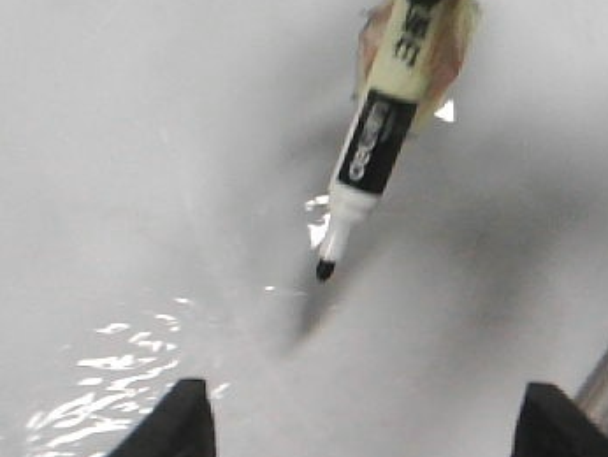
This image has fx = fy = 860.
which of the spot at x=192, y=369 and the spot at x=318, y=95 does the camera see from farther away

The spot at x=318, y=95

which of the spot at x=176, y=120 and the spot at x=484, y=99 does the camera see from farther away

The spot at x=484, y=99

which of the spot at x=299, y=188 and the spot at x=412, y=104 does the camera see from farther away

The spot at x=299, y=188

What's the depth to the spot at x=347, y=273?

About 27.8cm

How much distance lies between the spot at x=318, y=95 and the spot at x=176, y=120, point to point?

About 5.2cm

